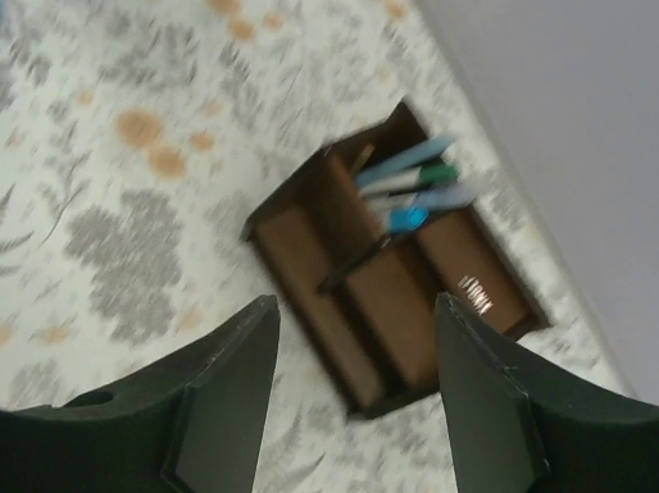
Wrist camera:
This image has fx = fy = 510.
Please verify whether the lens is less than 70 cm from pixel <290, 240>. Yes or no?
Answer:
Yes.
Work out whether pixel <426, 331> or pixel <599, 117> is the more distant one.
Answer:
Pixel <599, 117> is more distant.
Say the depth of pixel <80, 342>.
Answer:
I'd say 38.4 cm.
